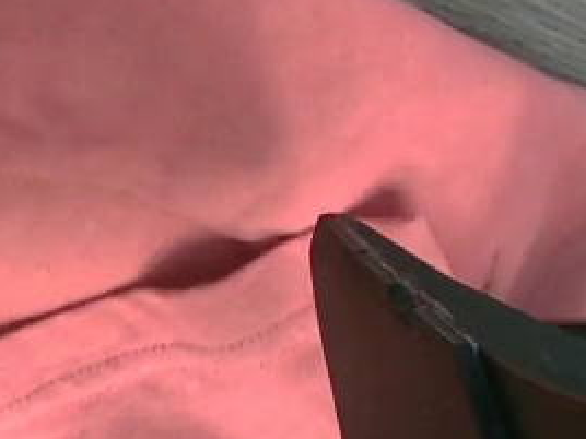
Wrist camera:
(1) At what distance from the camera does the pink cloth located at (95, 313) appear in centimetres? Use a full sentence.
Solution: The pink cloth located at (95, 313) lies at roughly 17.6 centimetres from the camera.
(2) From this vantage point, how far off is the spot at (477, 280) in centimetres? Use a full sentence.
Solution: The camera is separated from the spot at (477, 280) by 20.9 centimetres.
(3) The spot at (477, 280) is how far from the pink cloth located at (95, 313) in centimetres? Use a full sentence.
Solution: The distance of the pink cloth located at (95, 313) from the spot at (477, 280) is about 8.9 centimetres.
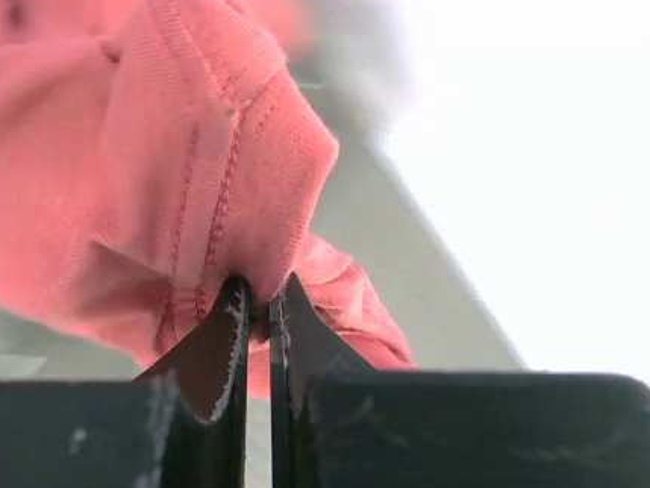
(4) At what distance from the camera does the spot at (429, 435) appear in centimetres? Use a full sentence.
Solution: The spot at (429, 435) lies at roughly 3.3 centimetres from the camera.
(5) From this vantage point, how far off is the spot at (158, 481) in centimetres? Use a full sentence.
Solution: The camera is separated from the spot at (158, 481) by 3.4 centimetres.
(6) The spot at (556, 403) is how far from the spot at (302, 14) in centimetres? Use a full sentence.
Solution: The distance of the spot at (302, 14) from the spot at (556, 403) is about 44.8 centimetres.
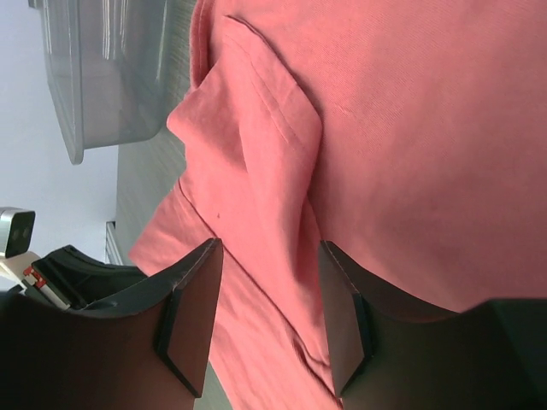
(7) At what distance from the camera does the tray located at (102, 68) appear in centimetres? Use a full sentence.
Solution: The tray located at (102, 68) lies at roughly 28.4 centimetres from the camera.
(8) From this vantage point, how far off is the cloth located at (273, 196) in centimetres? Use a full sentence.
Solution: The camera is separated from the cloth located at (273, 196) by 16.2 centimetres.
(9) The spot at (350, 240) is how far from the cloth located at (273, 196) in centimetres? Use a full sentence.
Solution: The distance of the cloth located at (273, 196) from the spot at (350, 240) is about 4.3 centimetres.
